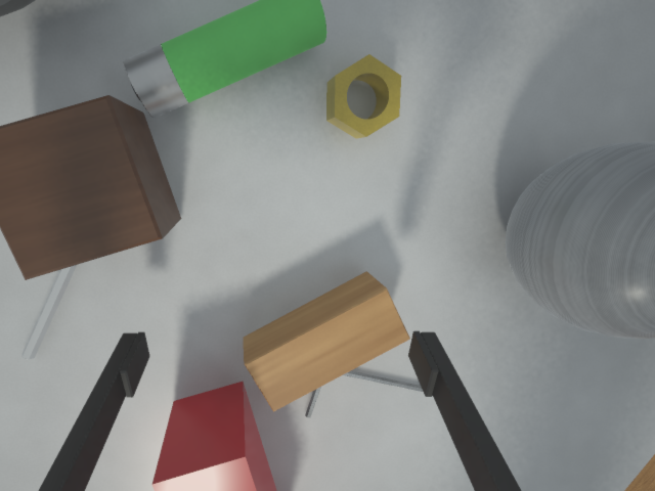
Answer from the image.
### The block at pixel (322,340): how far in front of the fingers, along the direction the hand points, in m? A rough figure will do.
0.01 metres.

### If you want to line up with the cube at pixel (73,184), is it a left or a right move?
Left.

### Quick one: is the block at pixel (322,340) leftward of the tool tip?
No.

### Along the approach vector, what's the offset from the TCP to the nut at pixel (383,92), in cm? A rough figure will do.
5 centimetres.

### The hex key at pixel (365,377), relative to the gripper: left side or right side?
Right.

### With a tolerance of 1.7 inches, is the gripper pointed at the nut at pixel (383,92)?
No.

